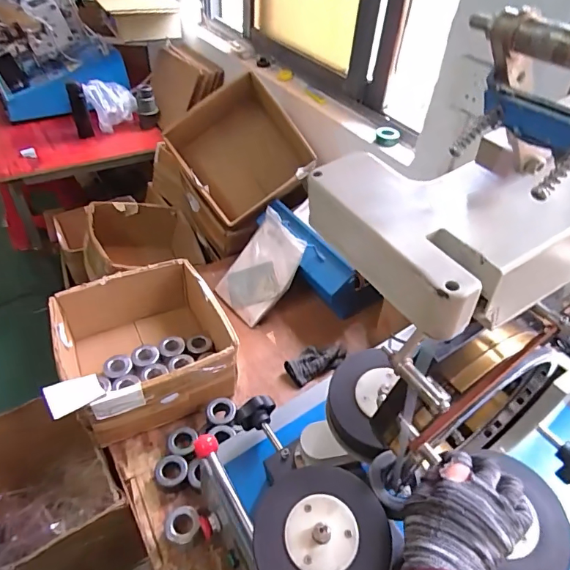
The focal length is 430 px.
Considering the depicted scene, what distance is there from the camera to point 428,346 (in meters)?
0.383

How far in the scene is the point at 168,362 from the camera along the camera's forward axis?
1008 millimetres

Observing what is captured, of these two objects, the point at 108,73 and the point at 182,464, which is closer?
the point at 182,464

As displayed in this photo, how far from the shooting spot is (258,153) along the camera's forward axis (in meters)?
1.394

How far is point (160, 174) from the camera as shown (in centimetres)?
175.6

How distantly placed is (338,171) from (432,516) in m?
0.323

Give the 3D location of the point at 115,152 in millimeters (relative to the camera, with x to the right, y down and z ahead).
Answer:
(-667, -523, 1710)

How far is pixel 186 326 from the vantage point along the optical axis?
113.8cm

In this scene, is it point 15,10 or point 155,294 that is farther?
point 15,10

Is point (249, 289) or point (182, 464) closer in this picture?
point (182, 464)

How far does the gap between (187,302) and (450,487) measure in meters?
0.849

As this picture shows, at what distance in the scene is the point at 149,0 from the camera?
1.713 meters

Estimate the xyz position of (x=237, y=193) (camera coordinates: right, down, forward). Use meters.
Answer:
(-0.160, -0.311, 1.470)

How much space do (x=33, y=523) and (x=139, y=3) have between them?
1.815m

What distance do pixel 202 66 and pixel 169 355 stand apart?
49.25 inches

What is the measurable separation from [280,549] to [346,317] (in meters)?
0.806

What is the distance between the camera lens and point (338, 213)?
0.762ft

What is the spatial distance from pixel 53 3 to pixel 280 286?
1511mm

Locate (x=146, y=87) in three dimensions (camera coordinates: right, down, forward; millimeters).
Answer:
(-578, -826, 1820)

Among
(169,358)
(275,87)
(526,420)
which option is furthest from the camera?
(275,87)

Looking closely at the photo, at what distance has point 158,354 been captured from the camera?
3.351 feet

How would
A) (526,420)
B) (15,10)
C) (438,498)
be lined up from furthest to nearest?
(15,10), (526,420), (438,498)

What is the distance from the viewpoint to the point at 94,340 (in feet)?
3.542
